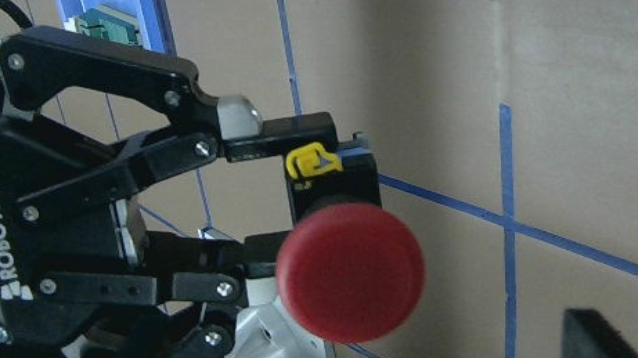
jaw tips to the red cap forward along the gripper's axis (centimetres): 0.7
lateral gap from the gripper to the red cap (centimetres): left by 0.3
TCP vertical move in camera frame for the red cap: up
